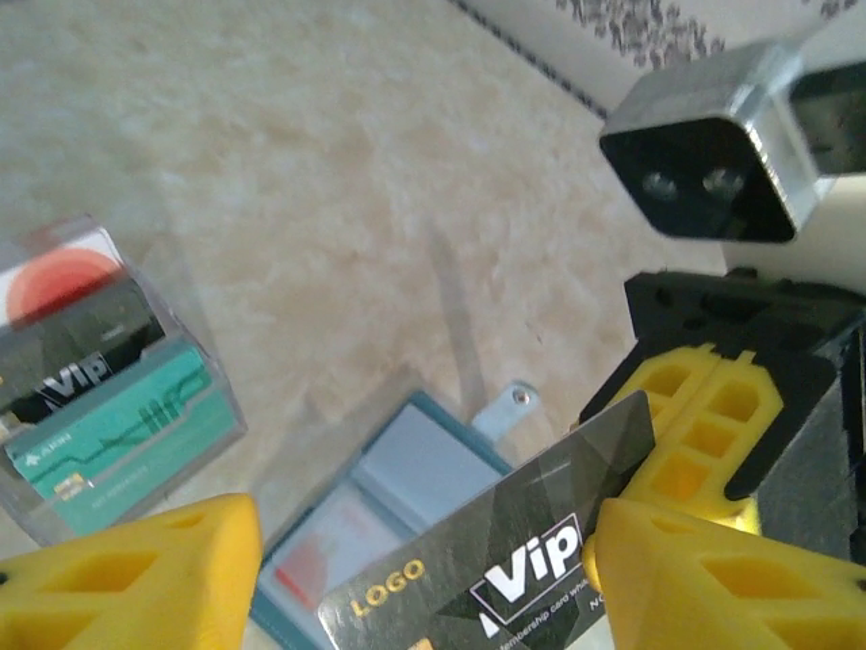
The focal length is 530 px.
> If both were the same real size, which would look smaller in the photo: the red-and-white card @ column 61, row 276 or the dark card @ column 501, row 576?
the red-and-white card
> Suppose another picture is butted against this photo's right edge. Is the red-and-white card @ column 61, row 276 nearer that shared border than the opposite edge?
no
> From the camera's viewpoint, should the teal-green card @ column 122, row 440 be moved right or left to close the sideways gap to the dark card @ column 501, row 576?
right
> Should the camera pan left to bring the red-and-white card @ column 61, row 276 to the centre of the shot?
yes
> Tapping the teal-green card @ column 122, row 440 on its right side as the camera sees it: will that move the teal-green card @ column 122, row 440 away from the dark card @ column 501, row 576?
yes
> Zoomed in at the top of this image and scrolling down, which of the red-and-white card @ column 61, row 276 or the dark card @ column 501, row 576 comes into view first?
the red-and-white card
